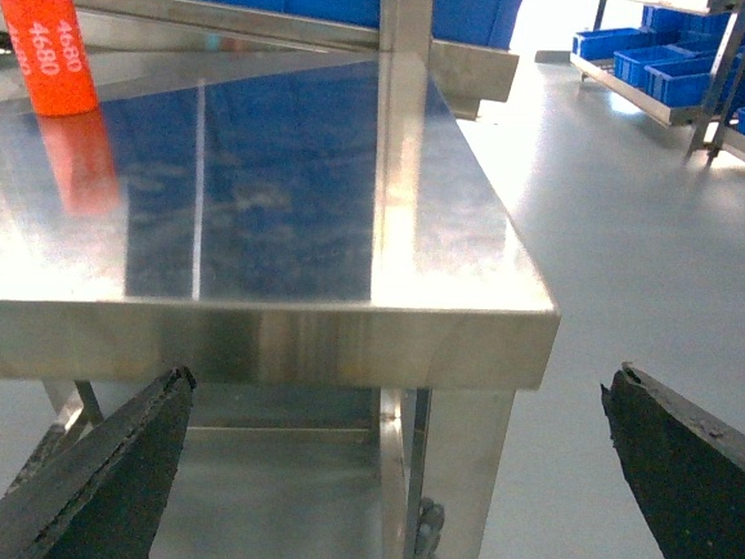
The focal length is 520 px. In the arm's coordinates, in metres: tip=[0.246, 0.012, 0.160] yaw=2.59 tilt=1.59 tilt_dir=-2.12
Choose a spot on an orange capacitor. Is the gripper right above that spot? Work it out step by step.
Orange capacitor: at (41, 19)
Spot straight below the gripper: (384, 506)
Error right in the picture ≈ -0.232 m
Error up in the picture ≈ 0.322 m
Picture right, in the arm's axes = (cos(yaw), sin(yaw)) = (cos(2.59), sin(2.59)) = (-0.852, 0.524)
Picture up, in the arm's axes = (-sin(yaw), cos(yaw)) = (-0.524, -0.852)
Move = error right · picture right + error up · picture up = -0.232 · (-0.852, 0.524) + 0.322 · (-0.524, -0.852) = (0.029, -0.396) m
Goal = tip + move = (0.246, 0.012) + (0.029, -0.396) = (0.275, -0.384) m
Length of the move = √(0.029² + (-0.396)²) = 0.397 m
Lined up (within 0.02 m)? 0.397 ≥ 0.02, so no
